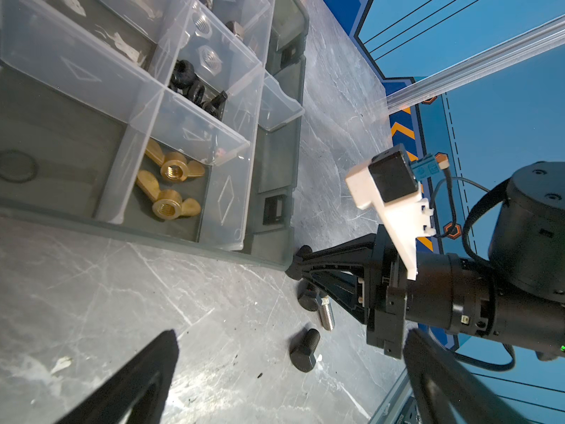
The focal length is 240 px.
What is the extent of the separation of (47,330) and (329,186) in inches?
12.93

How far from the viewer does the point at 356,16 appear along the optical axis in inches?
19.67

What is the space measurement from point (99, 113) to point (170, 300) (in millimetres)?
127

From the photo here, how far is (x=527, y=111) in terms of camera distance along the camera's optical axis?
571mm

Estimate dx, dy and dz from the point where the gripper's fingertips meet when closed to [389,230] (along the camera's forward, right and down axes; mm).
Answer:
(76, 75, -37)

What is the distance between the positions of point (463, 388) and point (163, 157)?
0.19 metres

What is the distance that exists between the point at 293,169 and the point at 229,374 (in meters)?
0.18

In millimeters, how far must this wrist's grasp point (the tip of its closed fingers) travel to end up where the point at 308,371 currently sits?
224

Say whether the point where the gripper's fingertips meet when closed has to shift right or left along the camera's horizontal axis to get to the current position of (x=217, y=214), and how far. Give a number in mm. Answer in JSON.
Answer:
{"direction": "left", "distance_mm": 51}

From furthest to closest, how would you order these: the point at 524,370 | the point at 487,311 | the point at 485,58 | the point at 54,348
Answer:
1. the point at 485,58
2. the point at 524,370
3. the point at 487,311
4. the point at 54,348

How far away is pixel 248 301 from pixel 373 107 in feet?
1.87

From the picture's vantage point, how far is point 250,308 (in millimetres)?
228

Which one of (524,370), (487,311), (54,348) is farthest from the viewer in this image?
(524,370)

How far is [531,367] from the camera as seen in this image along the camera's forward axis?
53.2 cm

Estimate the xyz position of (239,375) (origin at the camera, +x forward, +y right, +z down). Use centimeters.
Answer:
(21.1, -3.6, 13.2)

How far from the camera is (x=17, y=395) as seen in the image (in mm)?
121

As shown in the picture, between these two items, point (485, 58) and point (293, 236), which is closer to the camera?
point (293, 236)

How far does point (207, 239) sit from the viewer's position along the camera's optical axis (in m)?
0.18

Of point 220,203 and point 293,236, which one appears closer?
point 220,203

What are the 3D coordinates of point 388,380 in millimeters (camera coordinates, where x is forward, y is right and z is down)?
(440, 199, 293)

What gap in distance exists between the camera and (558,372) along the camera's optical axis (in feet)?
1.66

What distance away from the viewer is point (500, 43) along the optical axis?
583mm

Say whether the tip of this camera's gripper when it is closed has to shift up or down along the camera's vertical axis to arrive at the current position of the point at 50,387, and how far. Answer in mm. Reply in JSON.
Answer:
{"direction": "down", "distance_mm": 35}

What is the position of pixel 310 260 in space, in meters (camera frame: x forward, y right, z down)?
(0.246, 0.029, 0.047)

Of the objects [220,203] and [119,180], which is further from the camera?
[220,203]

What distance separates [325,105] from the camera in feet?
1.32

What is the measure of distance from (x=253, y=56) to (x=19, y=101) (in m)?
0.14
